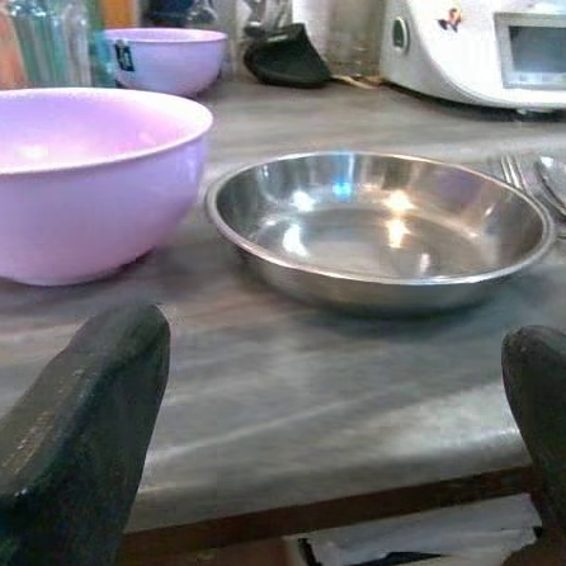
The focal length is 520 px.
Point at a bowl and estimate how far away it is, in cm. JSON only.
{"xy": [367, 234], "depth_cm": 26.9}
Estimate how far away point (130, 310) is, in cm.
9.4
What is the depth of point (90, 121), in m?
0.271
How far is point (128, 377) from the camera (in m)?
0.077
